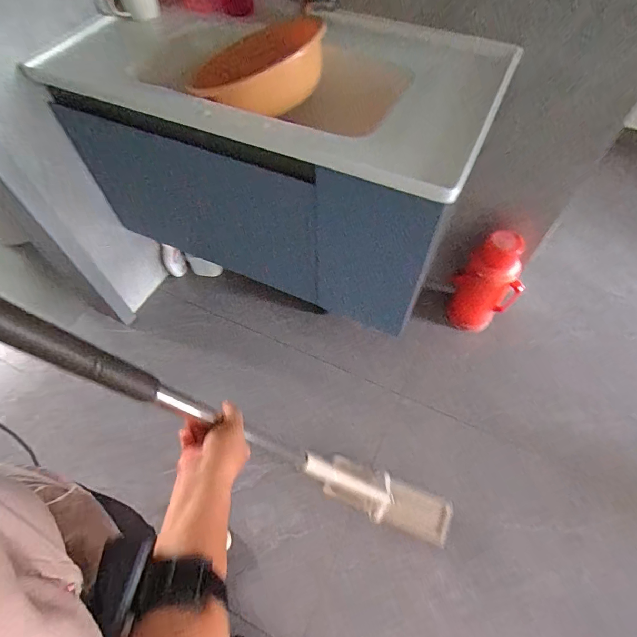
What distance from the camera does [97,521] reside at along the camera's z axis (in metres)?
0.37

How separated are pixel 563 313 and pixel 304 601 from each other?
1.38m

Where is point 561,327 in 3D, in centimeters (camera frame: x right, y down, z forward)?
(95.3, 3.5, 150.3)

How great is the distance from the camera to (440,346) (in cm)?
138.5

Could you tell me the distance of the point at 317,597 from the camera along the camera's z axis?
3.299ft

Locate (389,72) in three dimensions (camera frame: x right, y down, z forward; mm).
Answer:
(199, -690, 1085)

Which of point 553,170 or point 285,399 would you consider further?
point 285,399

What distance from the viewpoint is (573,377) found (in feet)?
4.51

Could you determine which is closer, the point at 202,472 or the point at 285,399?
the point at 202,472

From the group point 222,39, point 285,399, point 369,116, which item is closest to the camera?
point 222,39

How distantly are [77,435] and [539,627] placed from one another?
1.47 metres

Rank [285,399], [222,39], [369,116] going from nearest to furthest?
[222,39]
[369,116]
[285,399]

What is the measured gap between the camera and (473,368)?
4.458ft

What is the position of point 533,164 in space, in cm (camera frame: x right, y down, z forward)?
(60.5, -43.3, 108.3)

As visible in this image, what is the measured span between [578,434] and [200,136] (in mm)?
1382

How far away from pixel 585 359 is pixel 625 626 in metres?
0.80

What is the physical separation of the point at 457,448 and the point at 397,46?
1182 mm

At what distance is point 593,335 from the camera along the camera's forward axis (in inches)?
58.34

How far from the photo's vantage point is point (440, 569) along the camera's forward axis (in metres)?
1.05

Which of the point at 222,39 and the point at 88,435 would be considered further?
the point at 88,435

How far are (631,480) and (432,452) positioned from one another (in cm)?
59.1

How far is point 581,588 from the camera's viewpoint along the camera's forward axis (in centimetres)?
103.1

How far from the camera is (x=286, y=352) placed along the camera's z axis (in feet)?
4.73
